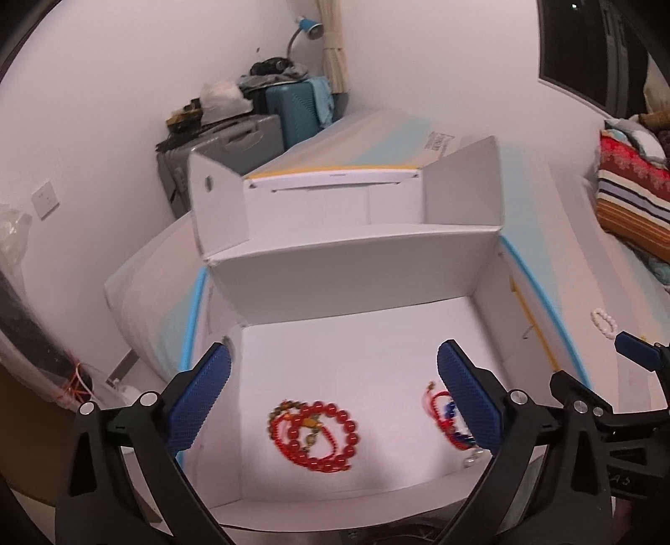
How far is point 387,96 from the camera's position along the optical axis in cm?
105.2

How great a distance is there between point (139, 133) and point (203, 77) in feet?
1.16

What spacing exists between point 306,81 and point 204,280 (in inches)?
44.29

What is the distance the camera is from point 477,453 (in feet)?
0.64

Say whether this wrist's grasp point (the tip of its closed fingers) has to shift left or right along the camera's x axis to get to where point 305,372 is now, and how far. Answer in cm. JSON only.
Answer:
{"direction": "left", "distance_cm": 3.2}

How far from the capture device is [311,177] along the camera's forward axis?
0.44 meters

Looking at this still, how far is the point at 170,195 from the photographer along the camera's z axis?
77.1 cm

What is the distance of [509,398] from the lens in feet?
0.20

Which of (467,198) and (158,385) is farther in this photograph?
(158,385)

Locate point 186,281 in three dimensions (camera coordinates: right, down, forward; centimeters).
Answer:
(-24.0, 0.9, 37.4)

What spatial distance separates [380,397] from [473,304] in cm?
19.0

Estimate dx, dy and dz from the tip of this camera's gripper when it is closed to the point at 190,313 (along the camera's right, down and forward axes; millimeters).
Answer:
(-123, -2, 65)

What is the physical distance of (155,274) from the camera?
0.39m

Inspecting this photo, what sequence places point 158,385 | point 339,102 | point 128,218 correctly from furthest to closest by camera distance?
point 339,102, point 158,385, point 128,218

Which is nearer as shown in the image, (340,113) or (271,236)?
(271,236)

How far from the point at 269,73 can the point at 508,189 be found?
1032mm

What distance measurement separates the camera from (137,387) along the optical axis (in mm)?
751

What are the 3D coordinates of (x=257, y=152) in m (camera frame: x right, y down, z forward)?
(-0.273, -0.445, 0.831)

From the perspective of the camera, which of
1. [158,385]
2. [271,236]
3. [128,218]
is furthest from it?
[158,385]

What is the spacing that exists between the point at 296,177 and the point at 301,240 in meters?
0.24

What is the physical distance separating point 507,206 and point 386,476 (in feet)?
2.23

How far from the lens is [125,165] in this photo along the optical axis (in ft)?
1.99

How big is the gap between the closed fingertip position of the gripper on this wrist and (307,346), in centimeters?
18.3

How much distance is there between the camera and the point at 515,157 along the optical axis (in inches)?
32.75

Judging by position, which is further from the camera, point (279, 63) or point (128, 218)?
point (279, 63)

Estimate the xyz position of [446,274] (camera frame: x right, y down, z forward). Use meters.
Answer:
(0.142, -0.001, 0.301)

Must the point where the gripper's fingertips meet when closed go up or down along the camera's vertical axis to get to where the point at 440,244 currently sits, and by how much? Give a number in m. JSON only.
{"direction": "up", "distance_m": 0.069}
